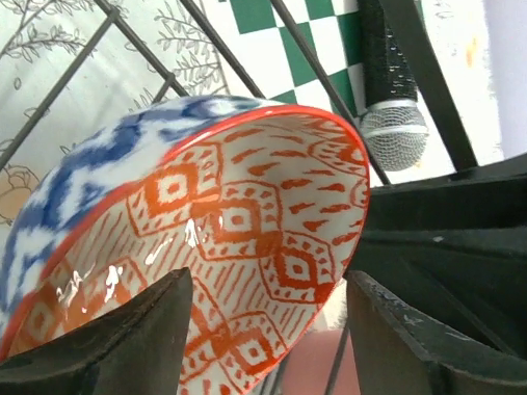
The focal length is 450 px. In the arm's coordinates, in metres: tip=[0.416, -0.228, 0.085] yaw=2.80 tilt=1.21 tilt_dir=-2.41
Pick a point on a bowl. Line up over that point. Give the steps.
Bowl: pixel (215, 187)
Spot straight below the gripper: (140, 276)
Gap right in the picture ≈ -0.007 m, after correcting for the viewing angle (in raw pixels, the point is right of the landing spot)
Gap up in the picture ≈ 0.032 m
Picture right, in the arm's axes = (cos(yaw), sin(yaw)) = (cos(2.80), sin(2.80)) = (-0.942, 0.335)
Picture up, in the arm's axes = (-sin(yaw), cos(yaw)) = (-0.335, -0.942)
Move = gap right × picture right + gap up × picture up = -0.007 × (-0.942, 0.335) + 0.032 × (-0.335, -0.942) = (-0.004, -0.032) m
Goal = tip + move = (0.416, -0.228) + (-0.004, -0.032) = (0.412, -0.260) m
Distance to move = √((-0.004)² + (-0.032)²) = 0.032 m
Lined up before the move (within 0.02 m)? 0.032 ≥ 0.02, so no
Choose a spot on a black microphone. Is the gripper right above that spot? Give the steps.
Black microphone: pixel (393, 126)
Spot straight below the gripper: (140, 276)
Gap right in the picture ≈ 0.171 m
Gap up in the picture ≈ 0.101 m
Picture right, in the arm's axes = (cos(yaw), sin(yaw)) = (cos(2.80), sin(2.80)) = (-0.942, 0.335)
Picture up, in the arm's axes = (-sin(yaw), cos(yaw)) = (-0.335, -0.942)
Move = gap right × picture right + gap up × picture up = 0.171 × (-0.942, 0.335) + 0.101 × (-0.335, -0.942) = (-0.195, -0.038) m
Goal = tip + move = (0.416, -0.228) + (-0.195, -0.038) = (0.221, -0.266) m
Distance to move = √((-0.195)² + (-0.038)²) = 0.199 m
Lined up (within 0.02 m)? 0.199 ≥ 0.02, so no
